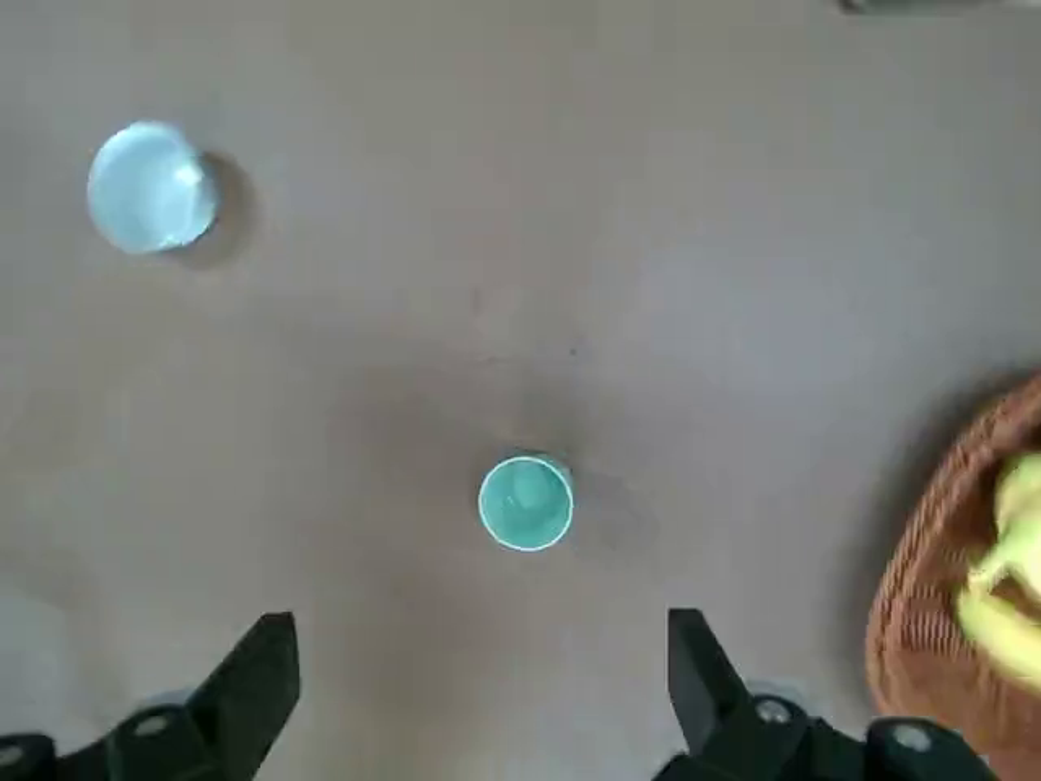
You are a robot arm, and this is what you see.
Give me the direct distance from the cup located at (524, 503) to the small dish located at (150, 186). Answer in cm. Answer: 48.4 cm
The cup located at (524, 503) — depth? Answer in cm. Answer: 57.3 cm
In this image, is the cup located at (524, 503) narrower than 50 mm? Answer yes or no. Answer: no
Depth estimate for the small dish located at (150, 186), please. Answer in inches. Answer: 24.5 in
